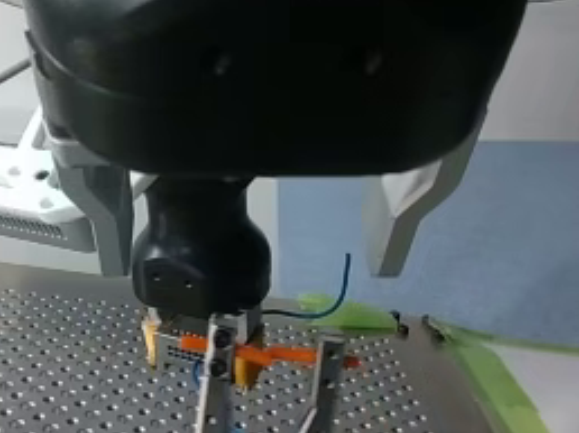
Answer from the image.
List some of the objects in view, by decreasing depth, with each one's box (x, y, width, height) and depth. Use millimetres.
green tape: [298, 294, 99, 38], 603 mm
small black screw: [213, 330, 20, 20], 154 mm

